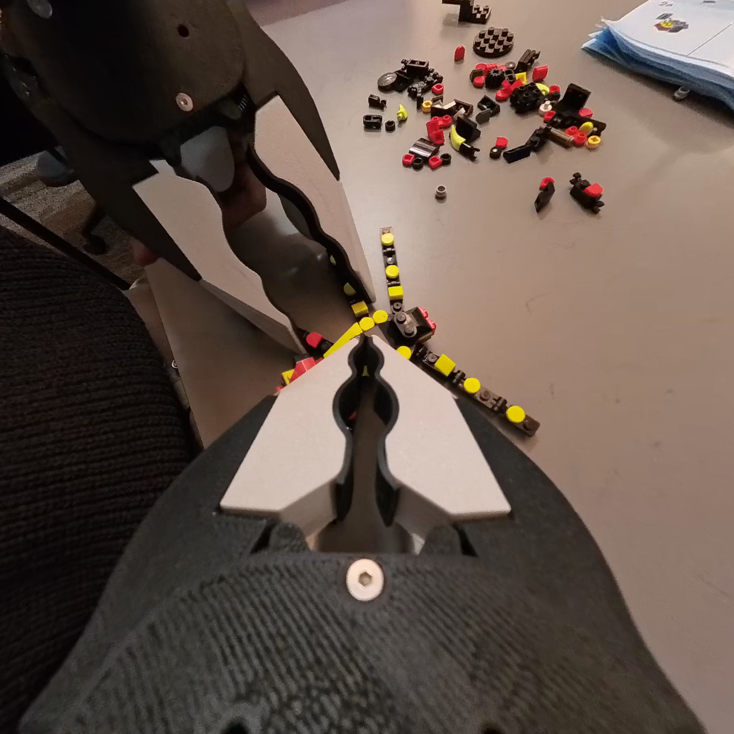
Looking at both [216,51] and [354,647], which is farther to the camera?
[216,51]

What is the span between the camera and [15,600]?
120 millimetres

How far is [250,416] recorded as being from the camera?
0.087m

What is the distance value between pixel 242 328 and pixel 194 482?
139 millimetres

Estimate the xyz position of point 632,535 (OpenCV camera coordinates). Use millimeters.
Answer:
(118, 75, 137)

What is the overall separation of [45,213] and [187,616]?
6.260 feet

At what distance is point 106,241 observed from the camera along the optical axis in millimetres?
1182

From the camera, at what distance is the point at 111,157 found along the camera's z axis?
117mm

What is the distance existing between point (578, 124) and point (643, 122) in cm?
4.4

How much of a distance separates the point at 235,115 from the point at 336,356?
112 millimetres

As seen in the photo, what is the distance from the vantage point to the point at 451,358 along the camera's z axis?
173 mm

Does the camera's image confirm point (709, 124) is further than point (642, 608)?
Yes

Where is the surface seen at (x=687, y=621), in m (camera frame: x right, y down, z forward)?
(0.130, 0.103, 0.125)

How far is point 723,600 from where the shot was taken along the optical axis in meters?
0.126

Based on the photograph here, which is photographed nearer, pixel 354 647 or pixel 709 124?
pixel 354 647

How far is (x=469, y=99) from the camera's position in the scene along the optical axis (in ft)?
0.781

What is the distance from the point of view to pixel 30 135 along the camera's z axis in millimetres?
211
